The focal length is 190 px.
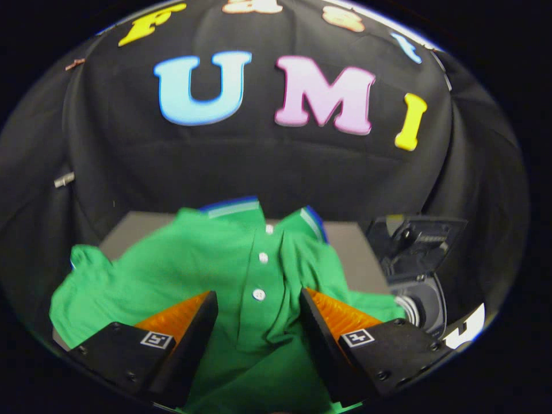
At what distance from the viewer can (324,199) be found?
768 mm

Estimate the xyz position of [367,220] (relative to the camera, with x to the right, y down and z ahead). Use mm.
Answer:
(476, 77, 872)

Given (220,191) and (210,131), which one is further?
(220,191)

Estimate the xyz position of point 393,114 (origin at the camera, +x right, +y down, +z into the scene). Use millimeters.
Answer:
(511, -447, 562)

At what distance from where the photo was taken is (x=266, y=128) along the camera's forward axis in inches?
22.60

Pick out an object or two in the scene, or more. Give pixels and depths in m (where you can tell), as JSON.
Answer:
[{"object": "blue-and-white striped collar", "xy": [233, 208]}, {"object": "grey tabletop", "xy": [356, 259], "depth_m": 0.208}]

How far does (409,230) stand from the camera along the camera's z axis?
0.953 meters

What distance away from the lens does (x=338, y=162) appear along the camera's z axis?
676 mm

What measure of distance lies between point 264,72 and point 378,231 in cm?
101.5

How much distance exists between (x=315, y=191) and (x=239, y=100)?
1.603 feet

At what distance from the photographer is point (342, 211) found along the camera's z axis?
2.688 ft

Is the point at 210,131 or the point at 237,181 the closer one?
the point at 210,131

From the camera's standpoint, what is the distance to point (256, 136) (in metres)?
0.585

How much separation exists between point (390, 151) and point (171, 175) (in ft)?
2.983

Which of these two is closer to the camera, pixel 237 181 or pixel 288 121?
pixel 288 121

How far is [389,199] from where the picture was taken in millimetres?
812

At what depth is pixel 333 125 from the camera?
1.928 feet

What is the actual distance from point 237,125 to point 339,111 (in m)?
0.370
